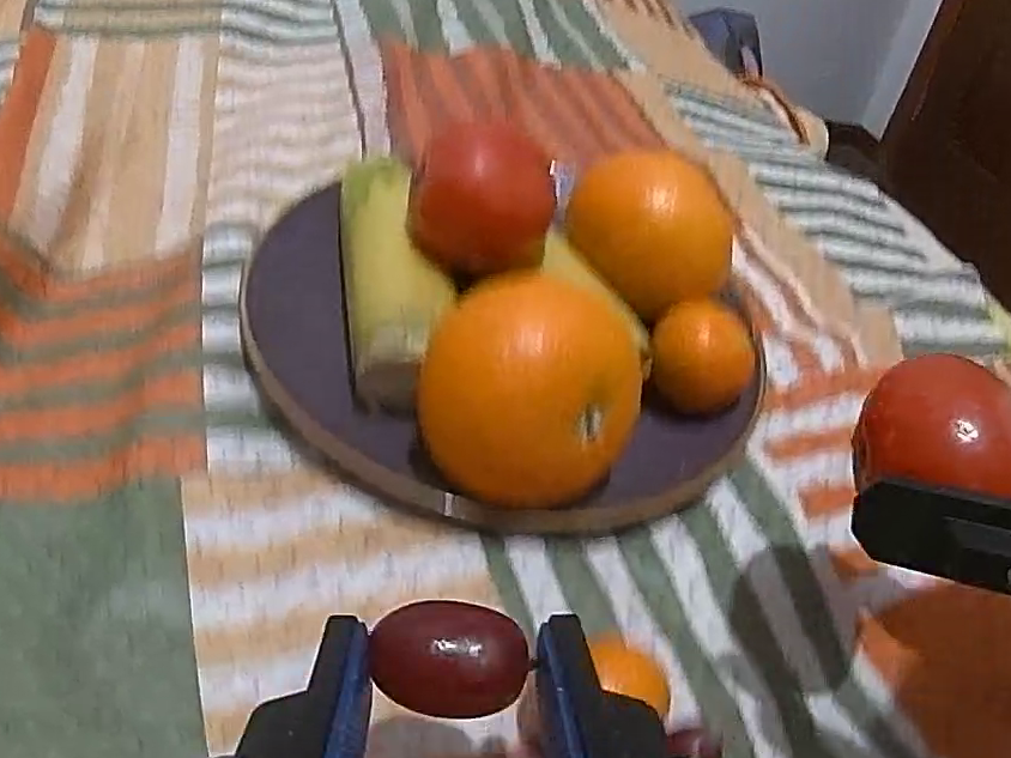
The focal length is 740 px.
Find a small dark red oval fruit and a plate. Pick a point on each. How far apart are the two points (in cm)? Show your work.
Small dark red oval fruit: pixel (449, 658), depth ≈ 11.4 cm
Plate: pixel (295, 386), depth ≈ 22.4 cm
Difference in the image plane ≈ 7.3 cm
Depth difference = 22.4 − 11.4 = 11.0 cm
Total distance = √(difference in the image plane² + depth difference²) = √(7.3² + 11.0²) = 13.2 cm
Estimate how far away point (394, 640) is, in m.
0.12
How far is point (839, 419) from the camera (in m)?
0.26
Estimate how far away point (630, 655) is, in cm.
16.8
